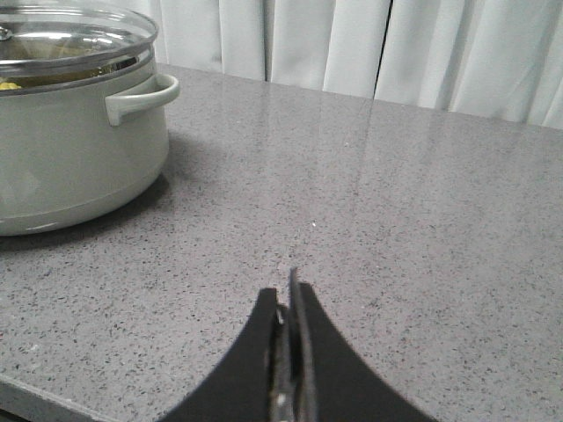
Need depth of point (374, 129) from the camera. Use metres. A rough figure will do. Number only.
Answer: 0.63
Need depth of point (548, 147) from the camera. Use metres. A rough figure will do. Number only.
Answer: 0.62
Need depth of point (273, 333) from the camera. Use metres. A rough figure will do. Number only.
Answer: 0.09
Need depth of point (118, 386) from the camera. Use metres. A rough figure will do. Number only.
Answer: 0.27
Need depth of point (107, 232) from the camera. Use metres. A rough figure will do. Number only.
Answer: 0.39
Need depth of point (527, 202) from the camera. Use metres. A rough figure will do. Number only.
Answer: 0.48
